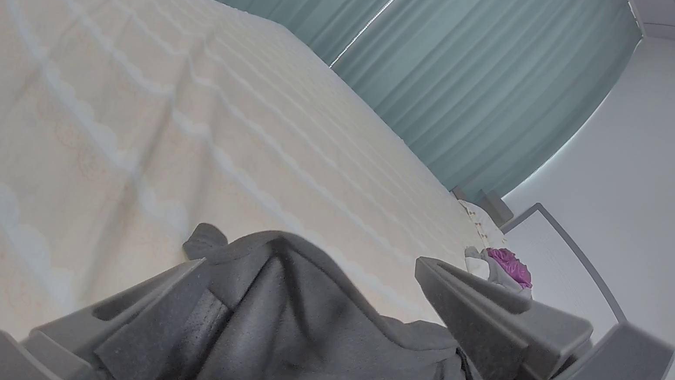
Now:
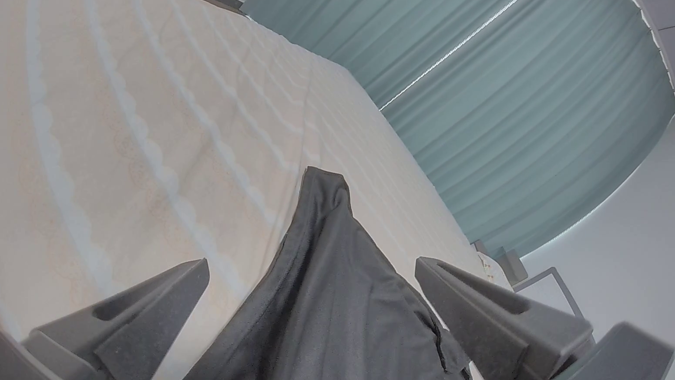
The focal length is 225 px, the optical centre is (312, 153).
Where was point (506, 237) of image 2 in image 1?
[484, 179]
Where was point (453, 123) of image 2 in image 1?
[412, 69]
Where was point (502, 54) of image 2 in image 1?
out of view
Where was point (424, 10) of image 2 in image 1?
out of view
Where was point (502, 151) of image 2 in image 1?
[468, 92]
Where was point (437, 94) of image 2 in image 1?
[391, 40]
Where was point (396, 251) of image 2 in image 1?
[376, 248]
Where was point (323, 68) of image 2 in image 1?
[248, 19]
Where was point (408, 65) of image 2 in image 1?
[354, 11]
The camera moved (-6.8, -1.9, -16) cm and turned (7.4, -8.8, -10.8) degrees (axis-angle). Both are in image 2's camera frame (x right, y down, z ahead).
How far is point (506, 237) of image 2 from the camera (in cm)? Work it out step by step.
Same point in image 1: (484, 179)
Lens distortion: too large to triangulate
Depth by eye ≈ 136.6 cm
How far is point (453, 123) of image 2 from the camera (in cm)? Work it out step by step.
Same point in image 1: (412, 69)
Lens distortion: too large to triangulate
Depth by eye ≈ 139.9 cm
